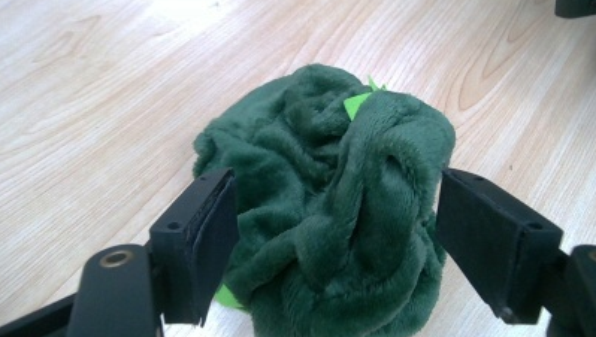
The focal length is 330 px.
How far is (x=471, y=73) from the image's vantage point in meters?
0.26

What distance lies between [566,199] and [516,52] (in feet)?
0.42

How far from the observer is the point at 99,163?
218mm

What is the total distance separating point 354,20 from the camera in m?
0.27

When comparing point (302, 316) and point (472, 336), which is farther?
point (472, 336)

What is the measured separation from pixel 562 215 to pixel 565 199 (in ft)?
0.04

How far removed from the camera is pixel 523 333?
188mm

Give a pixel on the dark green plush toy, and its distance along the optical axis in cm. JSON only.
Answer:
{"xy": [330, 222], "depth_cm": 12.6}

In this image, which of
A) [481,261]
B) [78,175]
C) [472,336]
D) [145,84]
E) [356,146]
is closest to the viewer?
[481,261]

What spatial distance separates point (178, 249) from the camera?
6.8cm

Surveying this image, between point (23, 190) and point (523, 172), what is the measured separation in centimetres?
33.8

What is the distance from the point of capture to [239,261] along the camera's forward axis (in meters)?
0.15

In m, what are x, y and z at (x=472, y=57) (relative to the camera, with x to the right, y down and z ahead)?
(0.143, -0.091, 0.263)

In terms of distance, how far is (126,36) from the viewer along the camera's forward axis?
0.847 ft

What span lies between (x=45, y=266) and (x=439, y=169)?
223 mm

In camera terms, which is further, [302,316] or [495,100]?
[495,100]

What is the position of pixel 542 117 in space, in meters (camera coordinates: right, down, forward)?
(0.188, -0.039, 0.243)

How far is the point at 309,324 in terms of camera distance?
13.1 cm
